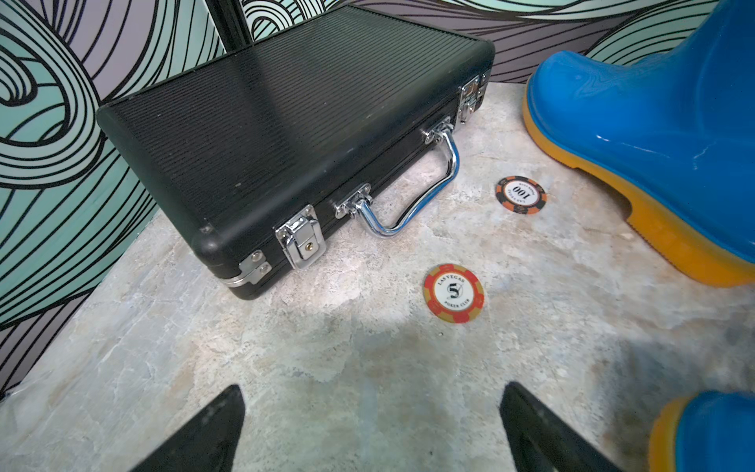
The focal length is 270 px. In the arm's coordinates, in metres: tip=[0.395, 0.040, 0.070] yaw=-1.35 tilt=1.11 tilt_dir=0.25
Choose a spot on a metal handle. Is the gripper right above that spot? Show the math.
Metal handle: pixel (355, 205)
Going straight down, the gripper lands at: (379, 412)
Gap right in the picture ~ -0.014 m
Gap up in the picture ~ 0.116 m
Picture right, in the arm's axes = (cos(yaw), sin(yaw)) = (cos(-1.35), sin(-1.35)) = (0.219, -0.976)
Picture up, in the arm's axes = (-sin(yaw), cos(yaw)) = (0.976, 0.219)
Move = gap right * picture right + gap up * picture up = -0.014 * (0.219, -0.976) + 0.116 * (0.976, 0.219) = (0.110, 0.039) m
Target = tip + move = (0.395, 0.040) + (0.110, 0.039) = (0.505, 0.079) m
Length of the move = sqrt(0.110**2 + 0.039**2) = 0.117 m
Lined up (within 0.02 m)? 0.117 >= 0.02, so no
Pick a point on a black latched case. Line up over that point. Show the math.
Black latched case: pixel (287, 128)
Going straight down, the gripper lands at: (379, 412)
Gap right in the picture ~ -0.060 m
Gap up in the picture ~ 0.156 m
Picture right, in the arm's axes = (cos(yaw), sin(yaw)) = (cos(-1.35), sin(-1.35)) = (0.219, -0.976)
Picture up, in the arm's axes = (-sin(yaw), cos(yaw)) = (0.976, 0.219)
Move = gap right * picture right + gap up * picture up = -0.060 * (0.219, -0.976) + 0.156 * (0.976, 0.219) = (0.139, 0.093) m
Target = tip + move = (0.395, 0.040) + (0.139, 0.093) = (0.534, 0.133) m
Length of the move = sqrt(0.139**2 + 0.093**2) = 0.167 m
Already lined up (within 0.02 m)? 0.167 >= 0.02, so no
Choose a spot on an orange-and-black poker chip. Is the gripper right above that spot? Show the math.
Orange-and-black poker chip: pixel (520, 194)
Going straight down, the gripper lands at: (379, 412)
Gap right in the picture ~ 0.126 m
Gap up in the picture ~ 0.152 m
Picture right, in the arm's axes = (cos(yaw), sin(yaw)) = (cos(-1.35), sin(-1.35)) = (0.219, -0.976)
Picture up, in the arm's axes = (-sin(yaw), cos(yaw)) = (0.976, 0.219)
Move = gap right * picture right + gap up * picture up = 0.126 * (0.219, -0.976) + 0.152 * (0.976, 0.219) = (0.176, -0.090) m
Target = tip + move = (0.395, 0.040) + (0.176, -0.090) = (0.571, -0.050) m
Length of the move = sqrt(0.176**2 + (-0.090)**2) = 0.198 m
Lined up (within 0.02 m)? 0.198 >= 0.02, so no
